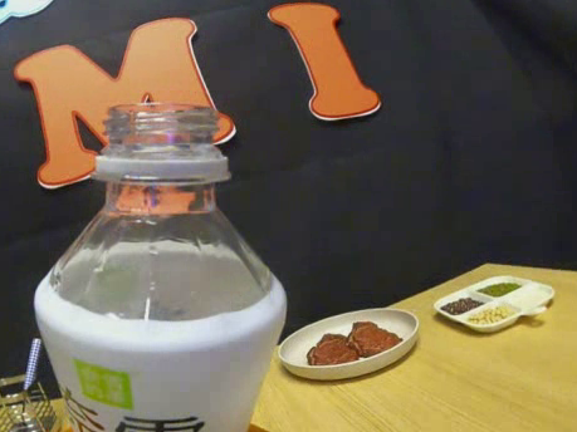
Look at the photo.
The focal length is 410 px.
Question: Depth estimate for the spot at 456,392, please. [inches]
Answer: I'd estimate 12.9 in.

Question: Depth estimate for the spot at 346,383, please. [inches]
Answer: I'd estimate 15.9 in.

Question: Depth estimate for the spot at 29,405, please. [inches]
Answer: I'd estimate 13.3 in.

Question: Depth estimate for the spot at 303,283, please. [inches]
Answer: I'd estimate 24.7 in.

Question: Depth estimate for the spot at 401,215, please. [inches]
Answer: I'd estimate 27.3 in.

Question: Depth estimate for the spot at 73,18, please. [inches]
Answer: I'd estimate 23.4 in.

